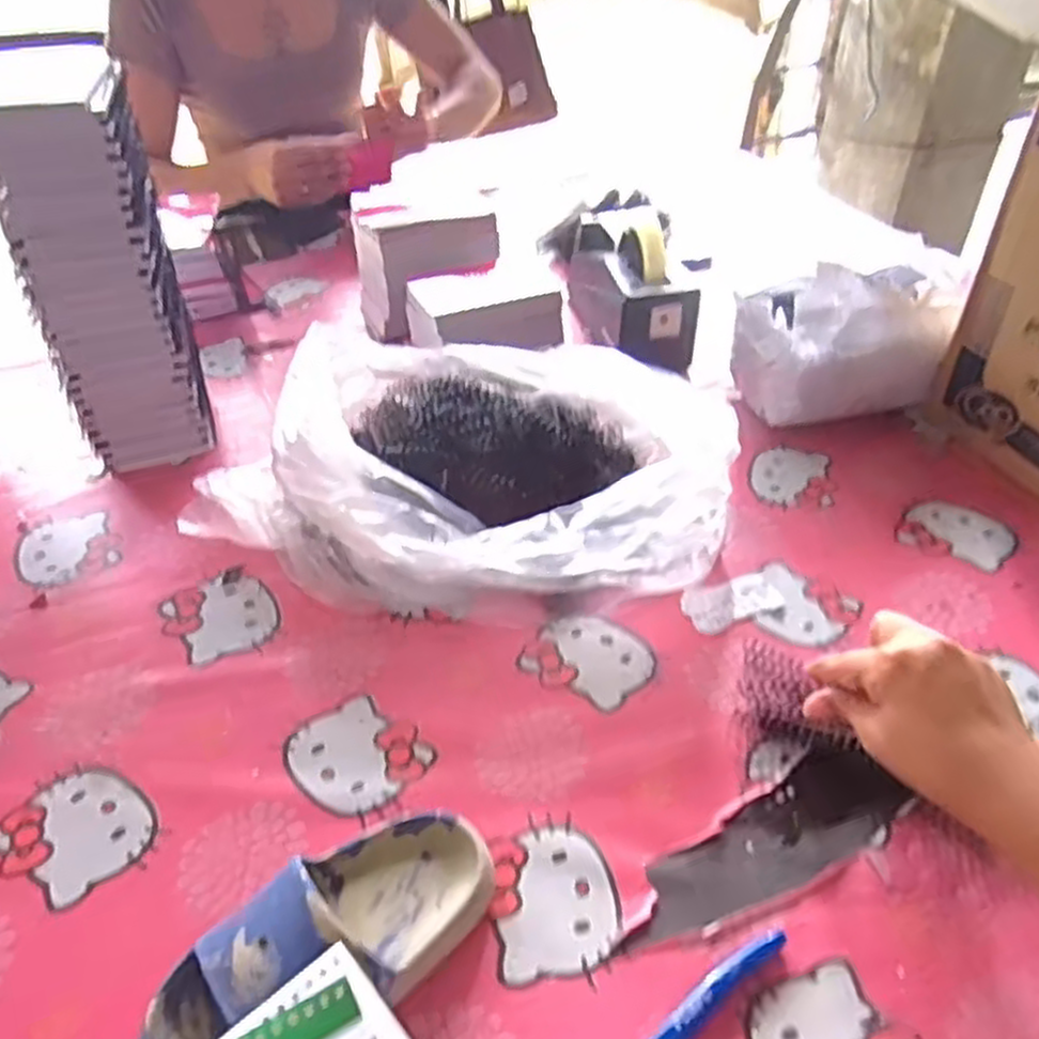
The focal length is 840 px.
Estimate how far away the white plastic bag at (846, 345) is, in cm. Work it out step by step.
Opposite edges: (732, 351), (962, 311)
Real span ≈ 21.0 cm
Span in pixels = √((962 − 732)² + (351 − 311)²) = 233 px
Distance = focal length × real span / span in pixels = 840 × 21.0 / 233 = 75.7 cm
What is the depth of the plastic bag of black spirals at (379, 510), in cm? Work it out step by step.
Opposite edges: (196, 481), (726, 528)
Real span ≈ 40.5 cm
Span in pixels = √((726 − 196)² + (528 − 481)²) = 532 px
Distance = focal length × real span / span in pixels = 840 × 40.5 / 532 = 63.9 cm
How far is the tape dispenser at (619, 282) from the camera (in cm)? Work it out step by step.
Opposite edges: (597, 203), (686, 376)
Real span ≈ 19.9 cm
Span in pixels = √((686 − 597)² + (376 − 203)²) = 195 px
Distance = focal length × real span / span in pixels = 840 × 19.9 / 195 = 85.7 cm
